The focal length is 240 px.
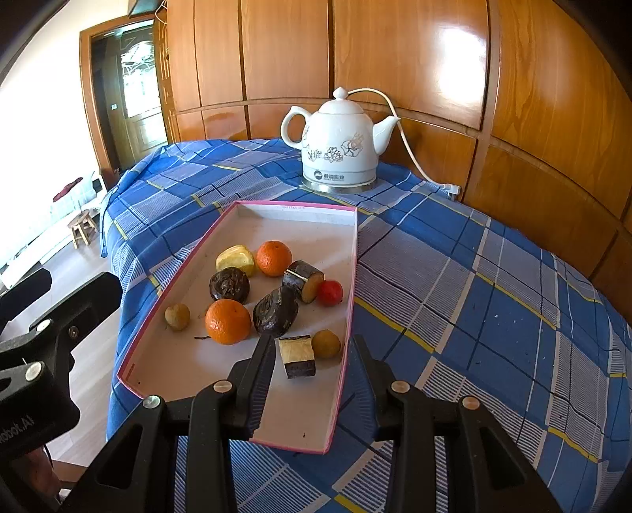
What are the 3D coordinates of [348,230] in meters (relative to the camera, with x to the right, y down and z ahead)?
(0.051, -0.063, 0.328)

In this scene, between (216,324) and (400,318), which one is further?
(400,318)

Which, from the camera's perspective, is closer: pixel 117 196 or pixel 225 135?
pixel 117 196

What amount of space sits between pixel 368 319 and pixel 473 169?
421 millimetres

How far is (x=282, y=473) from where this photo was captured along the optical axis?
0.451ft

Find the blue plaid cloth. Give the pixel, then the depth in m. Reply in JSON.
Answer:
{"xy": [473, 300], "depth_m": 0.250}

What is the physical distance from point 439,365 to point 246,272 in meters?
0.22

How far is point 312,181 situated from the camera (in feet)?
1.44

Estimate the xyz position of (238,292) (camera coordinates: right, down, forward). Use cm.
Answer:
(-7.1, 1.6, 23.1)

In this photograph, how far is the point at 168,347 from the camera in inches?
8.10

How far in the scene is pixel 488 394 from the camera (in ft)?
0.55

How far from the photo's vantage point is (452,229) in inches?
13.84

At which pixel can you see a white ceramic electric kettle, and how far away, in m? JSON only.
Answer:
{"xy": [339, 145], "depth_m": 0.367}

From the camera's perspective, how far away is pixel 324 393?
0.18m

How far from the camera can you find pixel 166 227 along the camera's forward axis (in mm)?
364

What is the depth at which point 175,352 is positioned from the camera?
20.2 cm

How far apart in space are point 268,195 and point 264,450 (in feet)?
1.30

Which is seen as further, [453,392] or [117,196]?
[117,196]

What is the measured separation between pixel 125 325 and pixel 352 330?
10.85 inches
